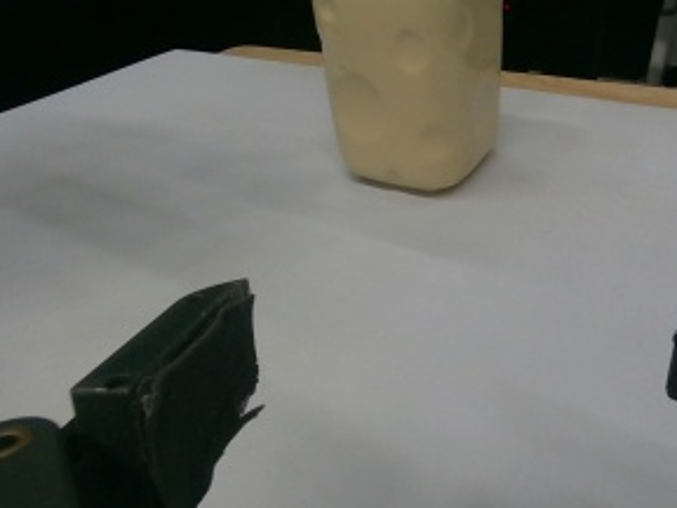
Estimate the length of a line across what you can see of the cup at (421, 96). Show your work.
Physical span ≈ 9.9 cm
Edge pixels: (330, 96), (499, 96)
Span in pixels = 499 - 330 = 169 px
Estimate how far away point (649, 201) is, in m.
0.276
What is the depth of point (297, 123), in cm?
40.2
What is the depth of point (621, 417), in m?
0.174
